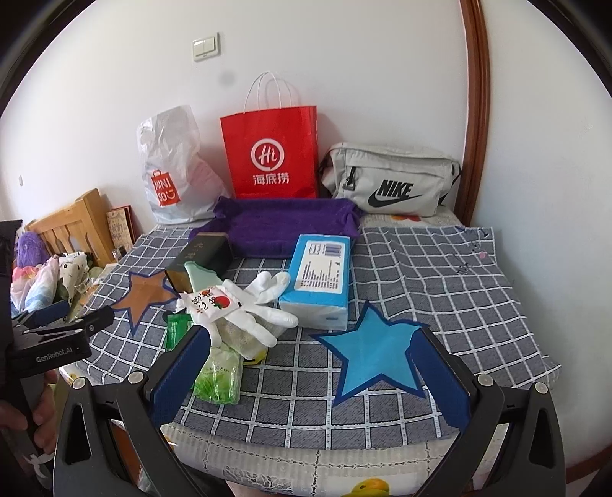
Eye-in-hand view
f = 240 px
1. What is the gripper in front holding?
The gripper is open and isn't holding anything.
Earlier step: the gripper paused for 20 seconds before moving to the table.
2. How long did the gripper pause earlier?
It paused for 20 seconds.
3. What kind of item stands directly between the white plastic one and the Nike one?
Bag
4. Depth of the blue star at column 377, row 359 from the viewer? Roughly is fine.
0.27 m.
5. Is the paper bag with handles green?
Red
